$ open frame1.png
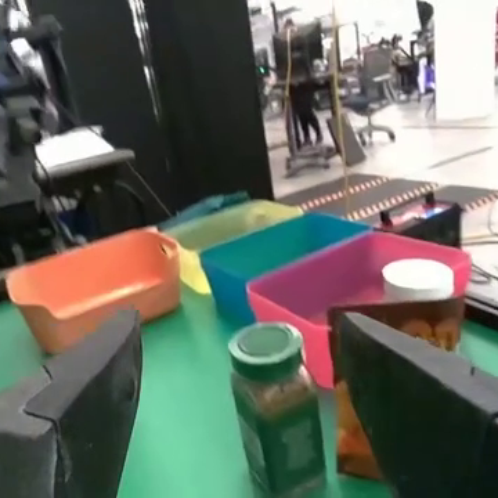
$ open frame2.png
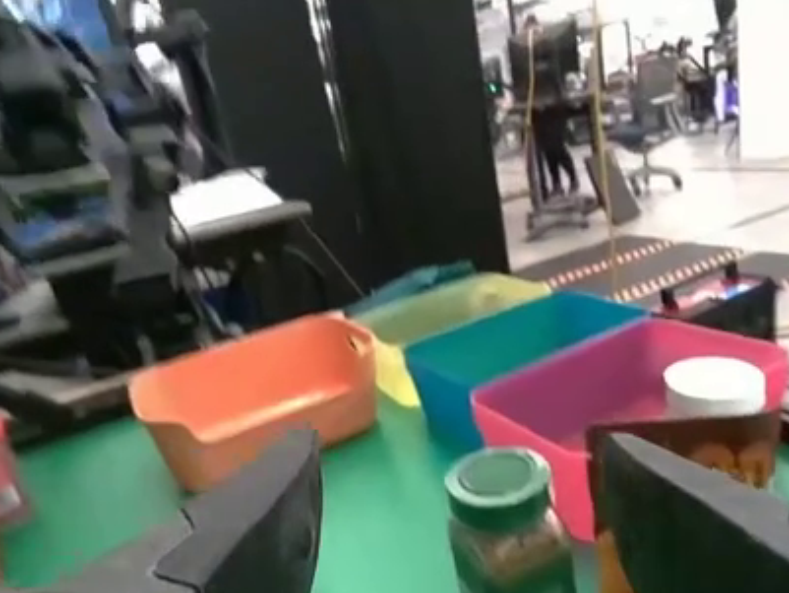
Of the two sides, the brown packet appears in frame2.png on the right.
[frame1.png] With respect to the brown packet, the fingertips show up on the left side of the frame.
